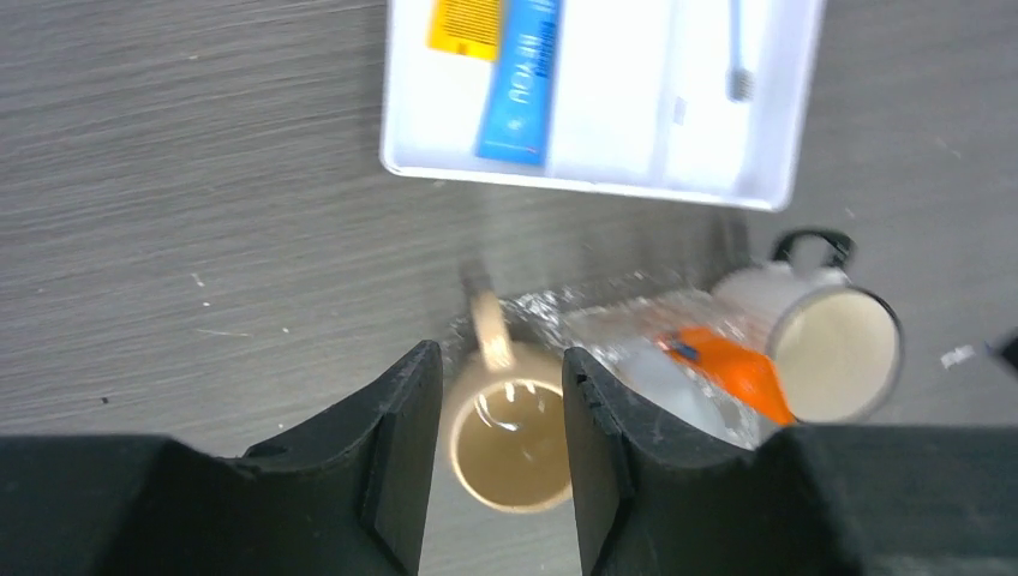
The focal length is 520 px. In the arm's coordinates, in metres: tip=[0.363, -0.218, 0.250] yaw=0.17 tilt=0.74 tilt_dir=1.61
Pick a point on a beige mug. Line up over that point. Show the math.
Beige mug: pixel (503, 417)
Spot straight below the gripper: (465, 272)
Gap right in the image ≈ 0.027 m
Gap up in the image ≈ -0.107 m
Image right, in the arm's axes = (cos(yaw), sin(yaw)) = (cos(0.17), sin(0.17)) = (0.986, 0.169)
Image up, in the arm's axes = (-sin(yaw), cos(yaw)) = (-0.169, 0.986)
Move = gap right · image right + gap up · image up = 0.027 · (0.986, 0.169) + (-0.107) · (-0.169, 0.986) = (0.045, -0.101) m
Goal = tip + move = (0.363, -0.218) + (0.045, -0.101) = (0.408, -0.319) m
Length of the move = √(0.045² + (-0.101)²) = 0.111 m
Lined up to begin with (within 0.02 m)? 0.111 ≥ 0.02, so no
